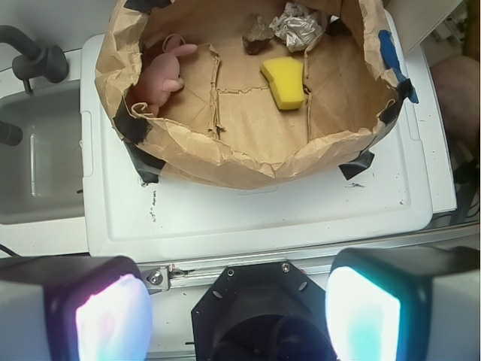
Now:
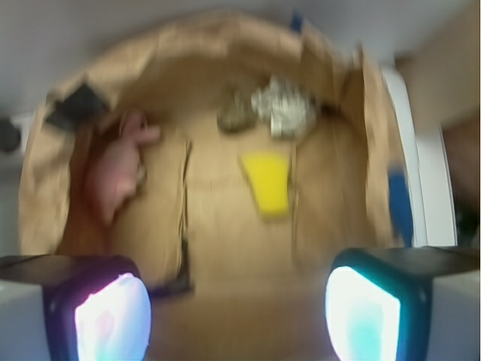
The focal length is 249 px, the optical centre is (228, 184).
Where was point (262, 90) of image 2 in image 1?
[279, 17]
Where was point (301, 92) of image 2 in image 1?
[310, 15]
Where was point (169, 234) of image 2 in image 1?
[204, 129]
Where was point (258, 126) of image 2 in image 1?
[275, 46]
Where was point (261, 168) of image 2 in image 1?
[280, 69]
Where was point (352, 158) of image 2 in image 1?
[352, 65]
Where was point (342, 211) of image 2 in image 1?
[346, 109]
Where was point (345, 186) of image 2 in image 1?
[348, 89]
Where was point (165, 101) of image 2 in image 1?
[200, 27]
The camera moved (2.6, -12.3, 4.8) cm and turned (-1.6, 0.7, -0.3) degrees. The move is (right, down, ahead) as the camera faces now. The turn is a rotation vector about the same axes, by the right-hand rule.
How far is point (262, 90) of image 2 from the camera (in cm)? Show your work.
Same point in image 1: (279, 17)
Lens distortion: too large to triangulate
Depth by eye ≈ 24.3 cm
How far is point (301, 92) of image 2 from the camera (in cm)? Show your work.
Same point in image 1: (310, 15)
Lens distortion: too large to triangulate
Depth by eye ≈ 22.4 cm
